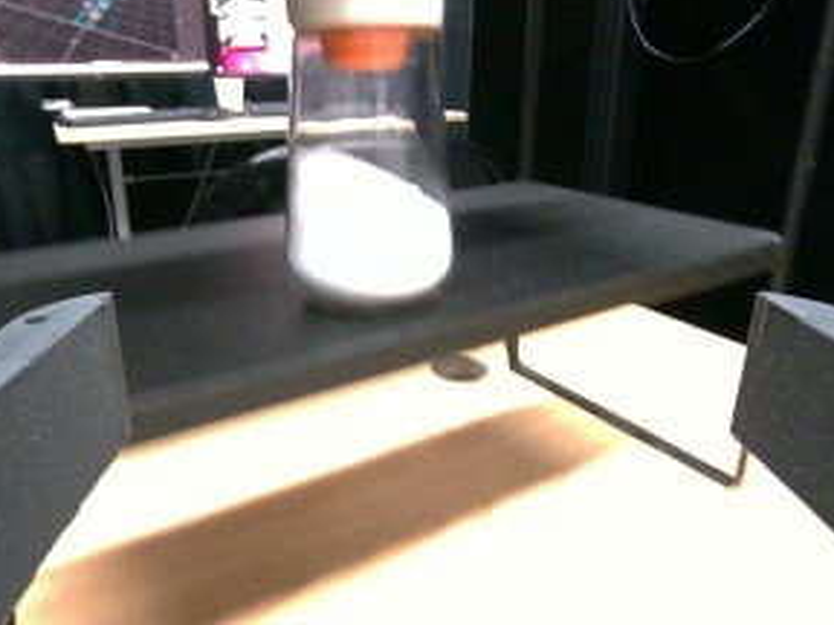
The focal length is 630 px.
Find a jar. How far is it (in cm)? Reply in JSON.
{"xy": [366, 149], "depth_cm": 21.6}
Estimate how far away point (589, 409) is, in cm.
49.9
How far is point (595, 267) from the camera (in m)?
0.26
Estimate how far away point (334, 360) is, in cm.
18.5
